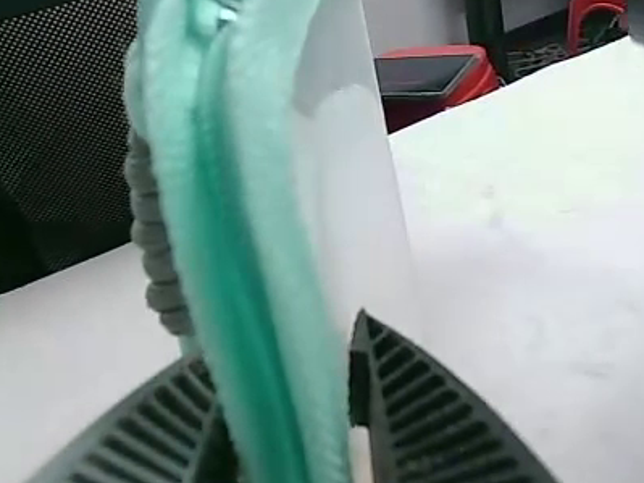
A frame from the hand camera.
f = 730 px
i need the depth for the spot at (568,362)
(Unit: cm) 31.6 centimetres
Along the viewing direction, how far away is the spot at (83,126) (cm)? 61.5 centimetres
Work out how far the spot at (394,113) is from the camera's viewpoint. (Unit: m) 1.471 metres
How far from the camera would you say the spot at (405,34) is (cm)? 239.6 centimetres
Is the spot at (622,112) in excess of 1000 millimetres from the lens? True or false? false
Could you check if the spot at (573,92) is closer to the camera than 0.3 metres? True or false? false
